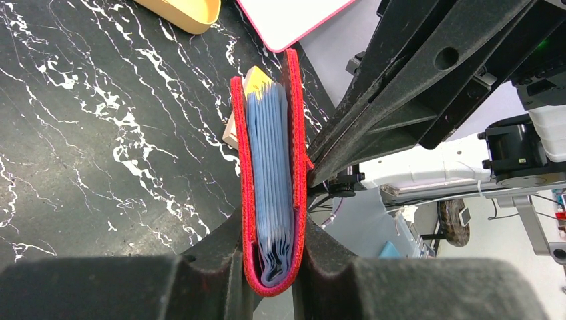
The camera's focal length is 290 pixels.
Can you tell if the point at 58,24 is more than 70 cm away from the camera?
No.

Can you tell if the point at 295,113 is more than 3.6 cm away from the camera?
Yes.

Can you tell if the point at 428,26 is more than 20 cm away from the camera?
No.

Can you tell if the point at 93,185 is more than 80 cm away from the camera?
No.

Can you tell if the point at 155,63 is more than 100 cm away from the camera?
No.

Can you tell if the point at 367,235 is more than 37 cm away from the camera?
Yes.

